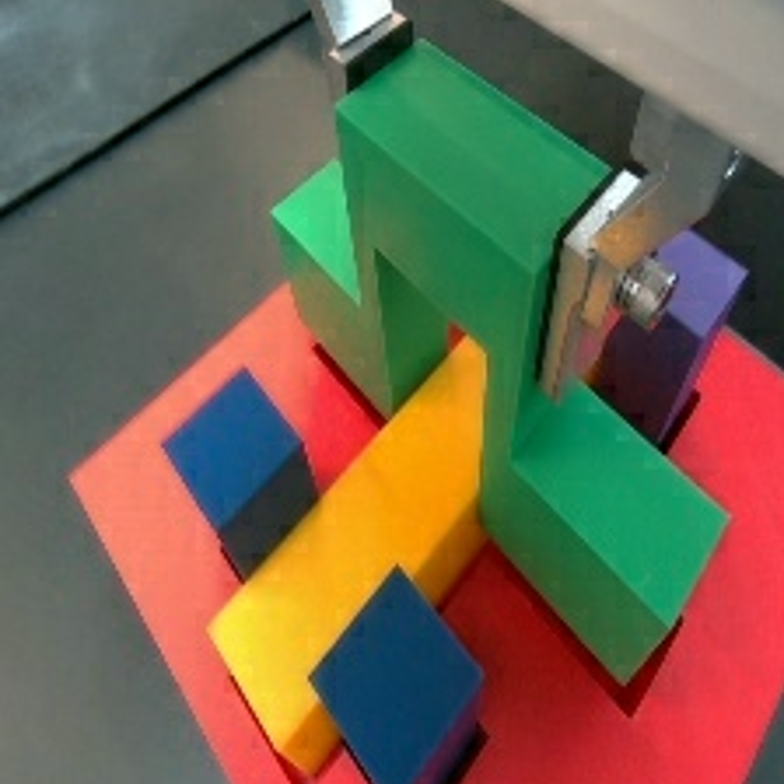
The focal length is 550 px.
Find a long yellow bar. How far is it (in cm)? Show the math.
Location: (407, 502)
Opposite edges: (318, 505), (441, 597)
Span in the image = √((441 - 318)² + (597 - 505)²) = 154 px
Real span ≈ 4.8 cm
Depth = focal length · real span / span in the image = 550 · 4.8 / 154 = 17.1 cm
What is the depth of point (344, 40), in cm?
13.6
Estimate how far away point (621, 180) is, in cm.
11.7
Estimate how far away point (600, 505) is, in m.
0.149
